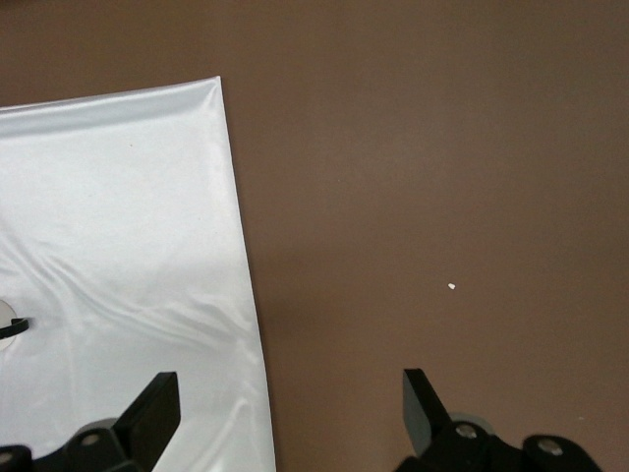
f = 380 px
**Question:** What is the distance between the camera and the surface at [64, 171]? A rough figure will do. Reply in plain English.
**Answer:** Looks like 563 mm.

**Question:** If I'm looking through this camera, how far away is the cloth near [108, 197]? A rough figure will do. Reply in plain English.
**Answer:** 566 mm or so.

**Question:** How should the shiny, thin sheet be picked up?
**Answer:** Gently pinch an edge or corner

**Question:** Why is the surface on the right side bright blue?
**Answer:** It isn't blue; it's brown.

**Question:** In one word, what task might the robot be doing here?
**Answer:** Unclear

